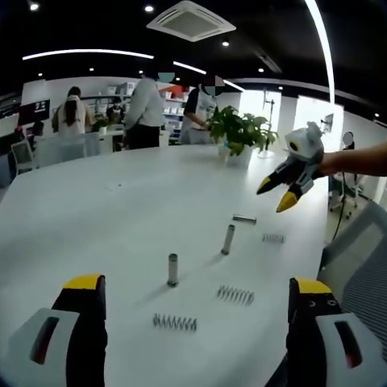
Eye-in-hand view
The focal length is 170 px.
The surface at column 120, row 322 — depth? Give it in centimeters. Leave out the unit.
15.2
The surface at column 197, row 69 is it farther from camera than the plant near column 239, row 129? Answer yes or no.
yes
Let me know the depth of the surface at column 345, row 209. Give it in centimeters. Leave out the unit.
249.9
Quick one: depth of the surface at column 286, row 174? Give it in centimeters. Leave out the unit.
35.1
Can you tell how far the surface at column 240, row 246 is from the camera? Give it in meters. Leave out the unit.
0.313
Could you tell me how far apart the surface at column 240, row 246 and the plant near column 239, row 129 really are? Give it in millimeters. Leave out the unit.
682
